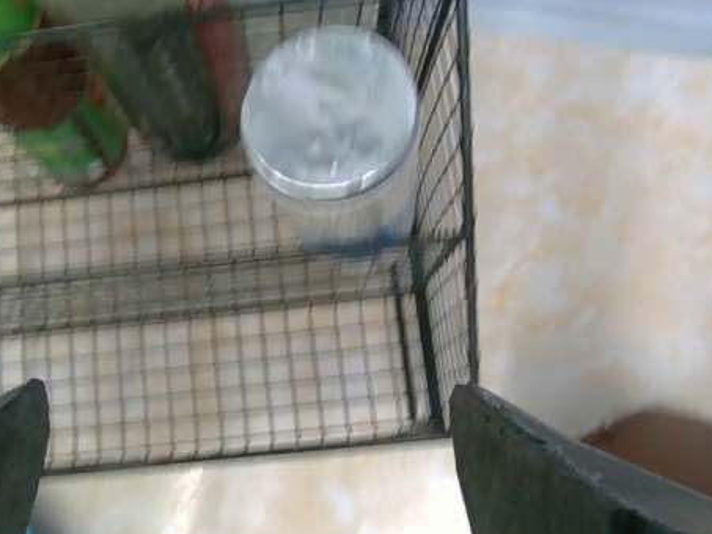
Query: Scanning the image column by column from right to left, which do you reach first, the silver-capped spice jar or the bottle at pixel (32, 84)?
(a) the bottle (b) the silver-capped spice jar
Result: (b) the silver-capped spice jar
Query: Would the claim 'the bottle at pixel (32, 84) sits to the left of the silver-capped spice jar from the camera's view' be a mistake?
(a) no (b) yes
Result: (a) no
